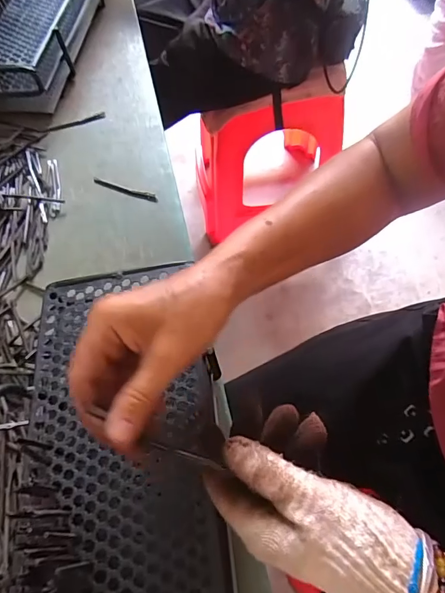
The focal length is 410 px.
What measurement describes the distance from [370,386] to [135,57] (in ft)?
2.159

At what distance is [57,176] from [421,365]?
1.683 ft

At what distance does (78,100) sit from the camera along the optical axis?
25.81 inches

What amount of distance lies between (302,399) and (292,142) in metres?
1.211

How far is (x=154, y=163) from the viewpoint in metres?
0.581

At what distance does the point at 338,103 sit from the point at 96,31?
510 mm

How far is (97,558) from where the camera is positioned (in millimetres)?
281

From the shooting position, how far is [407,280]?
3.870 feet

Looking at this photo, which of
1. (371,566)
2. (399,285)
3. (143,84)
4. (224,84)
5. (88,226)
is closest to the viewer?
(371,566)

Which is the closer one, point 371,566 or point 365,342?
point 371,566

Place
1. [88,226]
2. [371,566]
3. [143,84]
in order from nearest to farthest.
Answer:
1. [371,566]
2. [88,226]
3. [143,84]

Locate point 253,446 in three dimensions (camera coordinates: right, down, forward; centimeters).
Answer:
(2.0, 9.5, 26.5)

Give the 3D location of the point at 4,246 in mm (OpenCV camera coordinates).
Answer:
(-269, -62, 518)

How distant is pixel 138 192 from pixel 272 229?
30.3cm

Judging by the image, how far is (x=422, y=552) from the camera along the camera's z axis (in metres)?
0.225

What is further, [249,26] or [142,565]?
[249,26]

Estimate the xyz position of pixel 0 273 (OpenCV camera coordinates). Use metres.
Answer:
(-0.264, -0.027, 0.499)

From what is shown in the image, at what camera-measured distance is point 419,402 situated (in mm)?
408

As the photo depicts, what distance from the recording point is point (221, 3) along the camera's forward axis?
2.529 ft

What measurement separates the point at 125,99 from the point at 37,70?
12.9 cm

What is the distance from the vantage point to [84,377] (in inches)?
9.59

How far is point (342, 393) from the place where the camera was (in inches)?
17.77

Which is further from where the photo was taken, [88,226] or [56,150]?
[56,150]
